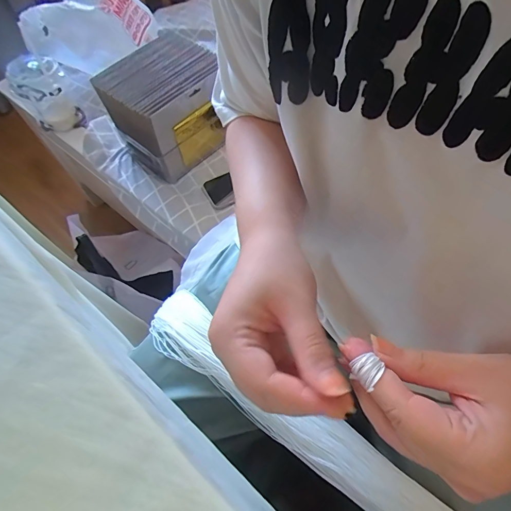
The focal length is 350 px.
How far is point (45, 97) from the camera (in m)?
0.702
